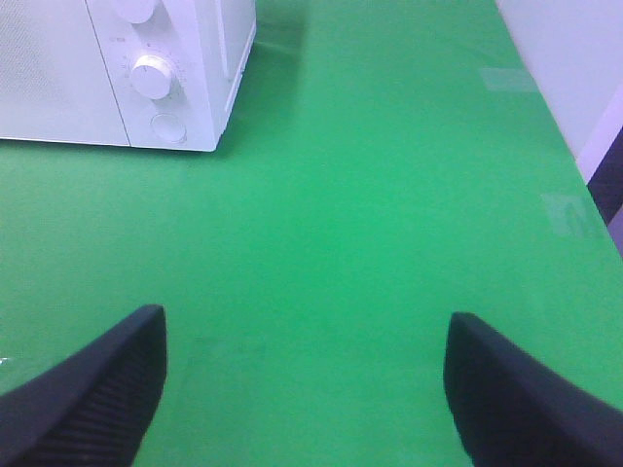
farther object (point (x=349, y=354) | point (x=165, y=109)): point (x=165, y=109)
point (x=456, y=86) range from camera: 654 mm
farther of point (x=175, y=149) and point (x=42, y=32): point (x=175, y=149)
lens-to-point (x=342, y=323) distance: 402 mm
point (x=535, y=327) distance from viewpoint: 406 mm
